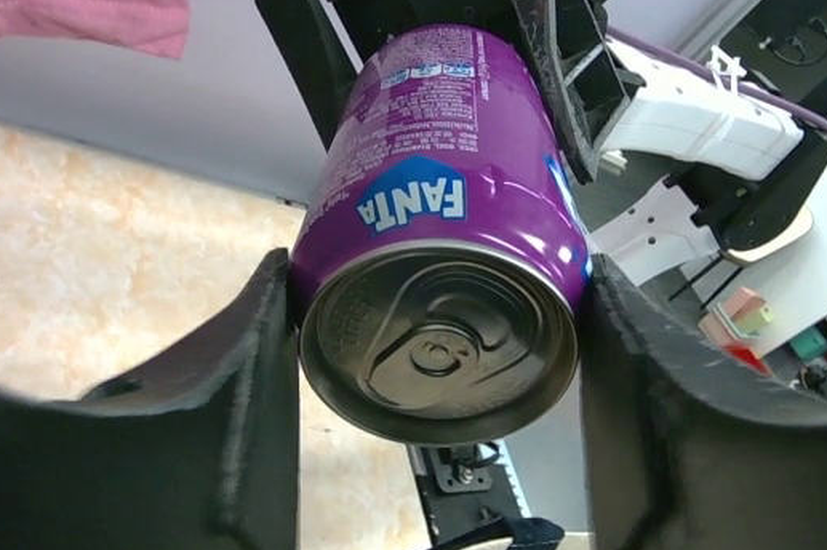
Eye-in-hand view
Can you estimate how wide the purple aluminium can actually is? In mm, please.
I'd estimate 57 millimetres.
